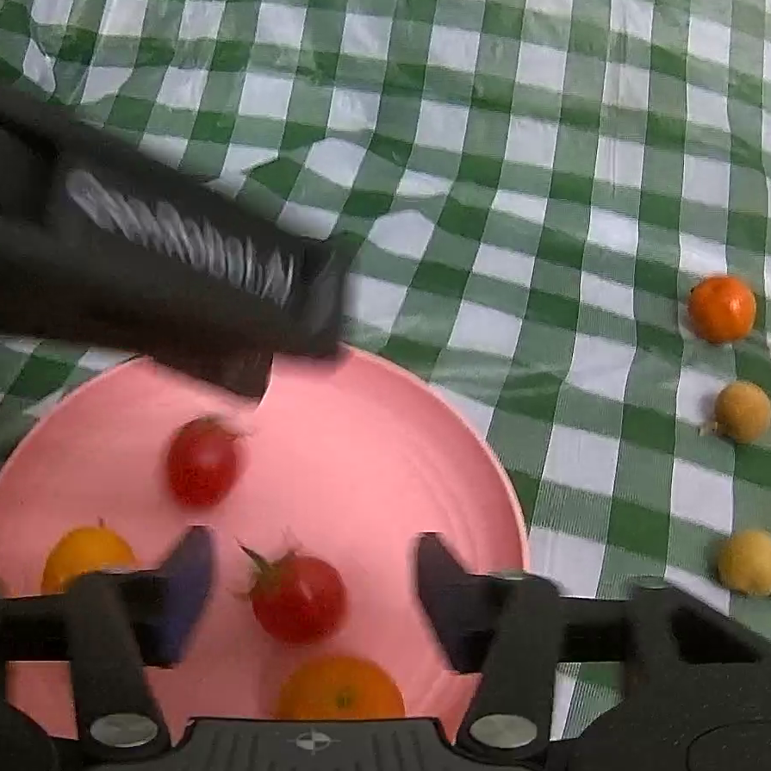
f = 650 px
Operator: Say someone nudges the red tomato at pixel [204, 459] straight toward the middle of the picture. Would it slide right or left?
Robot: Right.
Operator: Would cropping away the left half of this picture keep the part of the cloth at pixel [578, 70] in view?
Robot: Yes.
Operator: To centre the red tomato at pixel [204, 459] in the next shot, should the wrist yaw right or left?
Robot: Left.
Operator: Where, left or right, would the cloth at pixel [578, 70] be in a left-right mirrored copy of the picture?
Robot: Left.
